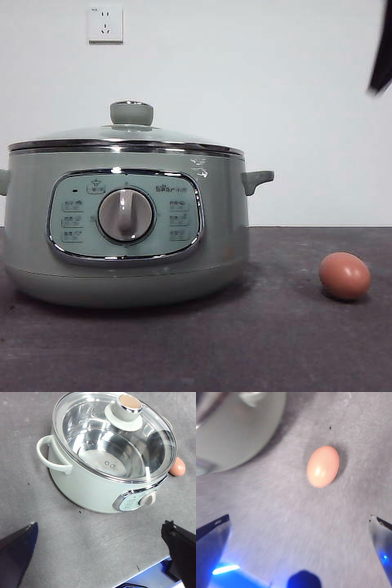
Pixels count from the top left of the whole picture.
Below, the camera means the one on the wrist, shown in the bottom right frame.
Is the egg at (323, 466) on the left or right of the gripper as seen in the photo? Right.
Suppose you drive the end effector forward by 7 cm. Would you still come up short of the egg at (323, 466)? Yes.
